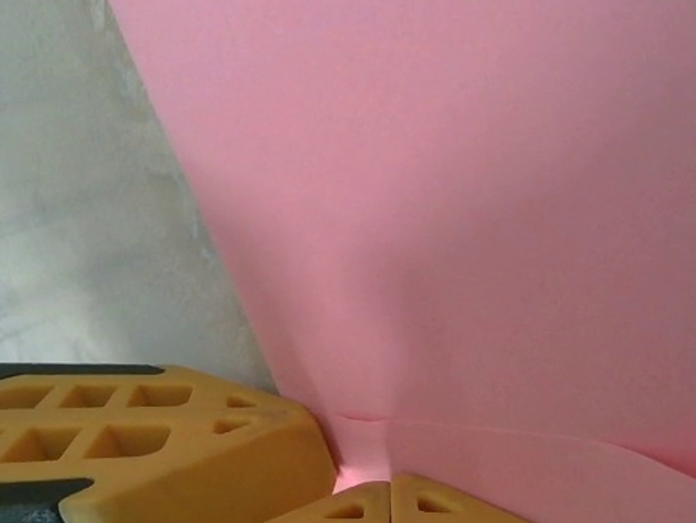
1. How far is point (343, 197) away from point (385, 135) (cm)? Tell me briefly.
Just about 1.2 cm.
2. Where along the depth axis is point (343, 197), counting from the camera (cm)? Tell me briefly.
Looks like 7.7 cm.
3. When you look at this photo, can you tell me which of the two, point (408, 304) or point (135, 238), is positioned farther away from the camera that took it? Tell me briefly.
Point (135, 238).
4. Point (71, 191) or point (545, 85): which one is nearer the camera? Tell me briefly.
Point (545, 85), it seems.
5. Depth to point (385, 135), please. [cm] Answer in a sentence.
Point (385, 135) sits about 6.8 cm away.
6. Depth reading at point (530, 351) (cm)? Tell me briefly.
Estimated at 6.3 cm.
